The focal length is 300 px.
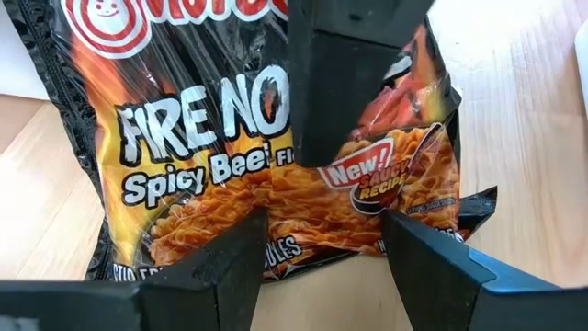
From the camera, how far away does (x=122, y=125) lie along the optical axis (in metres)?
0.09

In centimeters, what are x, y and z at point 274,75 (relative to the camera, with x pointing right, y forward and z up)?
(-0.7, 8.9, 2.8)

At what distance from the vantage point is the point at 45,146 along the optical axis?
0.15 m

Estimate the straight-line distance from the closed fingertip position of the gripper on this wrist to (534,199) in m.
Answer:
0.09

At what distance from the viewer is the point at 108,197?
3.55 inches

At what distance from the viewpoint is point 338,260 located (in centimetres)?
11.4

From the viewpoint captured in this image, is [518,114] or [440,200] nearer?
[440,200]

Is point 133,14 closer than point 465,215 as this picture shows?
Yes

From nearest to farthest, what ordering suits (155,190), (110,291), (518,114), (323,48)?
(110,291), (323,48), (155,190), (518,114)

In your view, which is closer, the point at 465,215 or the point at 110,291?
the point at 110,291

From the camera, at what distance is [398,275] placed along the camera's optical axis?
0.09m

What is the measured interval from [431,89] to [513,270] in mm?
57

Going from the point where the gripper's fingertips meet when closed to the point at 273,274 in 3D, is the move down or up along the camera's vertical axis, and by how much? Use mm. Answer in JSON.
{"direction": "down", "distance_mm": 20}

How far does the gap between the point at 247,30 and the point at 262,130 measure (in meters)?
0.03

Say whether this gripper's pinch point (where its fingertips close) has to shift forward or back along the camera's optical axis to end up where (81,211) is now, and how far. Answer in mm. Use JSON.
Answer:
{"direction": "forward", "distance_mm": 21}

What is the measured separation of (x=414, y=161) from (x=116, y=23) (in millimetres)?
99

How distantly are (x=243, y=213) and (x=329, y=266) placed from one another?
0.04 m

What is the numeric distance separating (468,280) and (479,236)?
0.205ft

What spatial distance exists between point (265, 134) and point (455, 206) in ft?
0.23

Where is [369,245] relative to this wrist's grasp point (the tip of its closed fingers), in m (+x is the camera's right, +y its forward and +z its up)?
(0.017, 0.003, -0.010)

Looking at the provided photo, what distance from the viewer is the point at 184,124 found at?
0.290ft

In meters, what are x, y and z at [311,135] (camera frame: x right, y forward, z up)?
(0.005, 0.089, 0.010)

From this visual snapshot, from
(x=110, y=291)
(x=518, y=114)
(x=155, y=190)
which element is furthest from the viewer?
(x=518, y=114)

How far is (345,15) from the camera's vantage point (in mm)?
64

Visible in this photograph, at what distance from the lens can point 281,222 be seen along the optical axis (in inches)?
4.19

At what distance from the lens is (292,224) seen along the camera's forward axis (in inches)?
4.21

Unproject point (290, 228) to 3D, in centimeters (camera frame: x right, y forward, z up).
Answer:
(-0.2, 10.7, -2.1)
